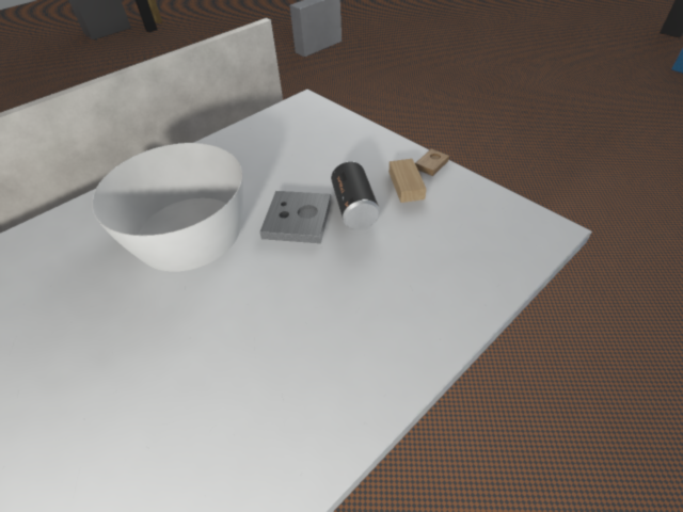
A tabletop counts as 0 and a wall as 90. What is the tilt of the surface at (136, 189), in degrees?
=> 76°.
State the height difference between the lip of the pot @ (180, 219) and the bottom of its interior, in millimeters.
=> 107 millimetres.
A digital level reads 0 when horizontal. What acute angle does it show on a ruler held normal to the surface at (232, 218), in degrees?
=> 12°.
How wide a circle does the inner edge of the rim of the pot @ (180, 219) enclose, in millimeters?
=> 236 millimetres.
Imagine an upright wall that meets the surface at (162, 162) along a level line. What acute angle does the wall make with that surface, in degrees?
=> 11°.
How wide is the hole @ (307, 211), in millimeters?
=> 37 millimetres.
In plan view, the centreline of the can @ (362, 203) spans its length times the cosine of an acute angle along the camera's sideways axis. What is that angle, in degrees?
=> 79°.
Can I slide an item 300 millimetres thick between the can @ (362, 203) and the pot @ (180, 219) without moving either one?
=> No.
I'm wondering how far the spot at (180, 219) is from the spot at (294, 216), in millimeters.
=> 217 millimetres.
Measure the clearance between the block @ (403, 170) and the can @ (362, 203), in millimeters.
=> 54 millimetres.
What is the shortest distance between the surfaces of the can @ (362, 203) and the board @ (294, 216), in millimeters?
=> 8 millimetres.
